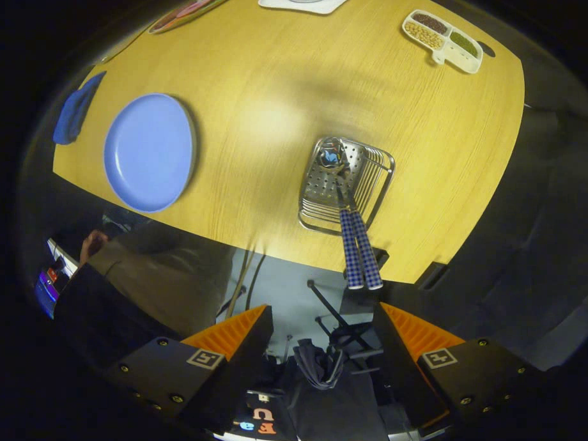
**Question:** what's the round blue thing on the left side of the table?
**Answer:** a blue plate

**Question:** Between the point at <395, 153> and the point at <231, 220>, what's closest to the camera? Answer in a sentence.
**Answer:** Between the point at <395, 153> and the point at <231, 220>, the one that comes first in depth is the point at <395, 153>.

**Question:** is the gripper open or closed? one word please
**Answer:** open

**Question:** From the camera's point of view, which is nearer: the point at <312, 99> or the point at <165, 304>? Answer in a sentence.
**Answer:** When the point at <312, 99> and the point at <165, 304> are compared by distance to the camera, the closer is the point at <312, 99>.

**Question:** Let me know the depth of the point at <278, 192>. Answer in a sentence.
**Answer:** The distance between the lens and the point at <278, 192> is 262 millimeters.

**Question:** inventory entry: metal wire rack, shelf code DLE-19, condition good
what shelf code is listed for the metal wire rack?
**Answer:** the shelf code listed for the rack is DLE-19.

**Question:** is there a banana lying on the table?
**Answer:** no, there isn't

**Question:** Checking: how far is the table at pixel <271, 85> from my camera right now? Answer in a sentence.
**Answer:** By my estimate, the table at pixel <271, 85> is 196 millimeters from the camera.

